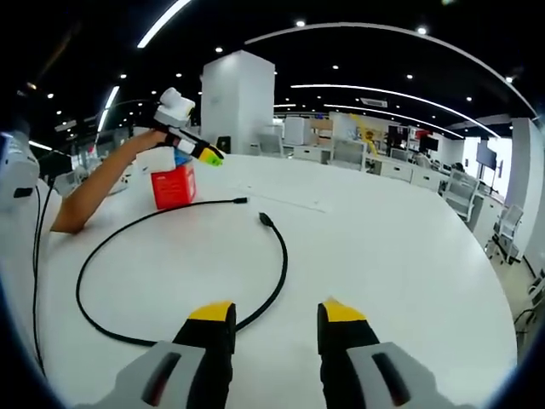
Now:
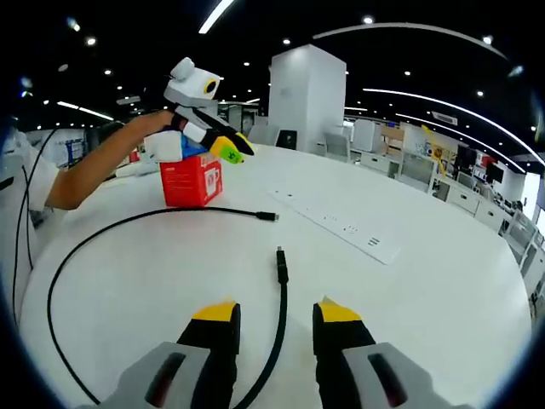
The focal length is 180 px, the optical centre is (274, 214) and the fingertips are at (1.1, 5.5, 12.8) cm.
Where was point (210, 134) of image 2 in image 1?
[198, 147]
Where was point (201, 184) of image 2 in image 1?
[187, 187]
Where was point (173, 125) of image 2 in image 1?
[167, 142]
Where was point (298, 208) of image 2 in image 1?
[259, 194]
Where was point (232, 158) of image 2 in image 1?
[215, 163]
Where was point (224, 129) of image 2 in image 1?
[202, 142]
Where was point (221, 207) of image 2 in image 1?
[204, 201]
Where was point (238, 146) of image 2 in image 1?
[216, 153]
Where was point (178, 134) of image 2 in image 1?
[171, 149]
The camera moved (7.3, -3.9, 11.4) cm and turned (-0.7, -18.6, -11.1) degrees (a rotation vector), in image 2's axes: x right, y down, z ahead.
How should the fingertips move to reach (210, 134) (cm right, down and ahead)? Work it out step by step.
Same point in image 1: (198, 147)
Lens distortion: large, but it mostly cancels out here
With the camera's turn undone = (198, 147) rotated by (0.7, 18.6, 11.1) degrees = (273, 142)
Parallax in x = 273 - 210 = 63 px
Pixels from centre = 273 - 274 = -1 px
Depth = (focal length * move right - pixels from centre * move ahead) / parallax = (180 * 7.3 - (-1) * 11.4) / 63 = (1314 - (-11.4)) / 63 = 1325.4 / 63 = 21.0 cm
Right of the camera ~ -8.3 cm
Down from the camera ~ -10.5 cm
From the fingertips = (right, down, depth) - fingertips = (-8.3, -10.5, 21.0) - (1.1, 5.5, 12.8) = (-9.4, -16.0, 8.2) cm
Between the fingers? no
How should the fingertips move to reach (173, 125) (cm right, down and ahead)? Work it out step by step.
Same point in image 1: (167, 142)
Lens distortion: large, but it mostly cancels out here
With the camera's turn undone = (167, 142) rotated by (0.7, 18.6, 11.1) degrees = (248, 136)
Parallax in x = 248 - 173 = 75 px
Pixels from centre = 248 - 274 = -26 px
Depth = (focal length * move right - pixels from centre * move ahead) / parallax = (180 * 7.3 - (-26) * 11.4) / 75 = (1314 - (-296.4)) / 75 = 1610.4 / 75 = 21.5 cm
Right of the camera ~ -15.1 cm
Down from the camera ~ -13.2 cm
From the fingertips = (right, down, depth) - fingertips = (-15.1, -13.2, 21.5) - (1.1, 5.5, 12.8) = (-16.2, -18.7, 8.7) cm
Between the fingers? no
